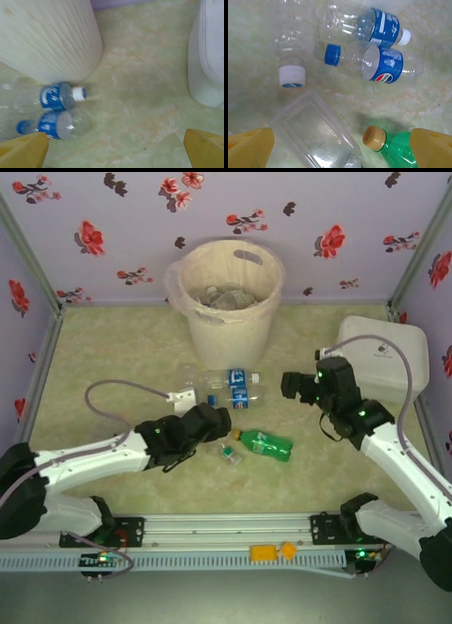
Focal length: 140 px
**is the green bottle seen at (394, 149) more right than the gripper fingers
True or false?**
true

**How far away from the viewer does the green bottle seen at (394, 149) sit, in cm? Just the number.**
17.8

